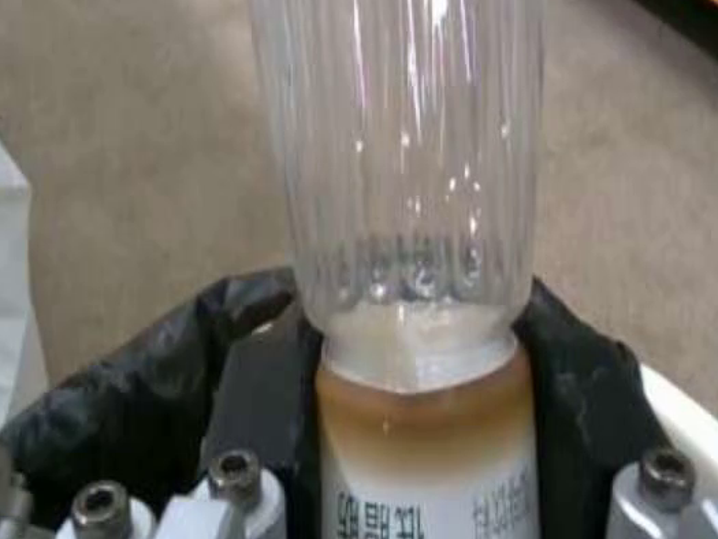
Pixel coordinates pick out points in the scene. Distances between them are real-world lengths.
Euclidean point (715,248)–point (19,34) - 117 cm
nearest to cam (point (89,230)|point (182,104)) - point (89,230)
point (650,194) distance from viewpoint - 110 cm
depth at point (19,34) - 115 cm
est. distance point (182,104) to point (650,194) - 77 cm
